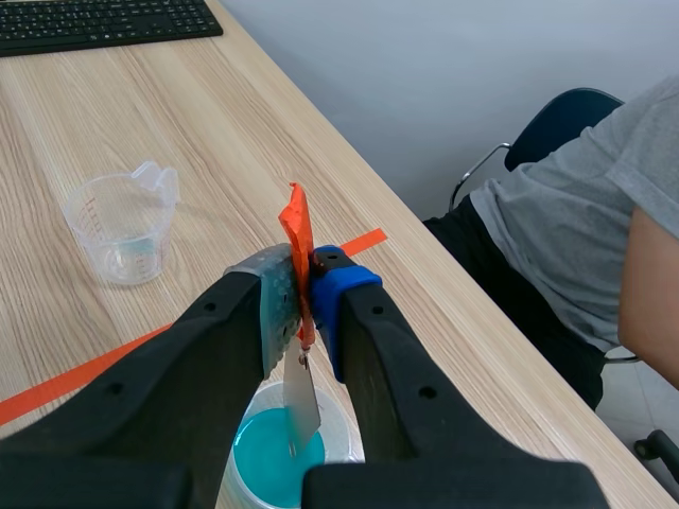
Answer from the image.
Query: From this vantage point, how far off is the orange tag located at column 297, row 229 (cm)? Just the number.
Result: 11.3
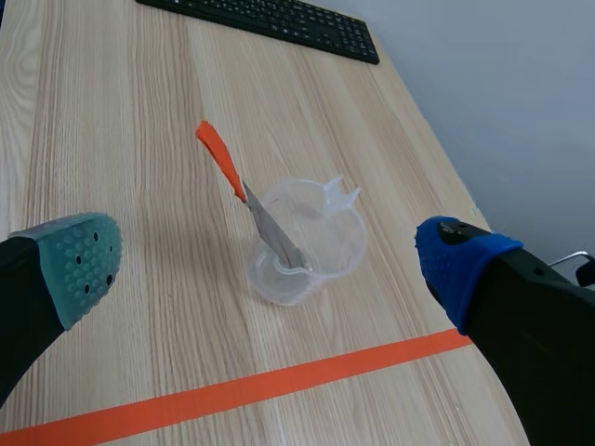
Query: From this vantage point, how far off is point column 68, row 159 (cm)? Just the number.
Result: 33.0
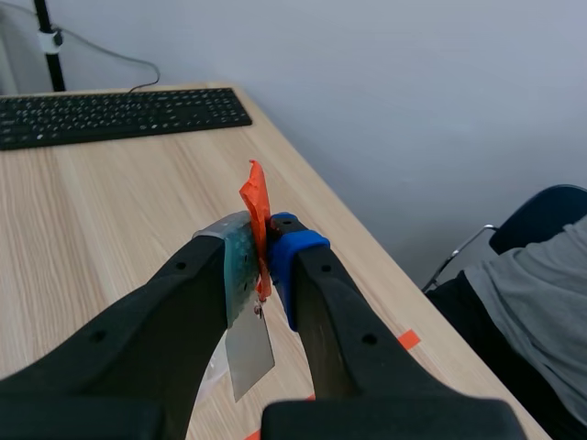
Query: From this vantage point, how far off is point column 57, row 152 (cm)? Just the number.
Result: 53.9
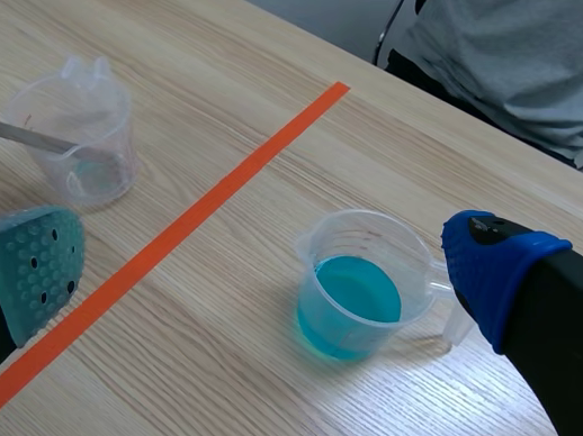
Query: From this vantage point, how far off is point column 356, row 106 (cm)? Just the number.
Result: 52.3
